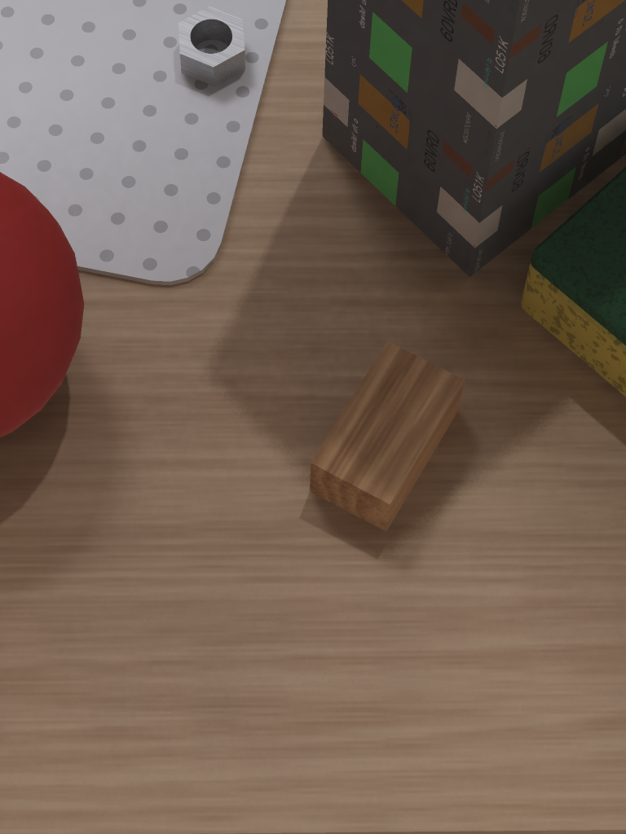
Depth to the surface at (239, 809), please. In m, please. Answer: 0.506
Is it the case that the surface at (354, 209) lies farther from the camera than the surface at (540, 88)? Reply YES or NO. Answer: YES.
I need the actual distance from the block near (385, 436) to the surface at (540, 88), not the on-screen one. In m, please. Answer: 0.100
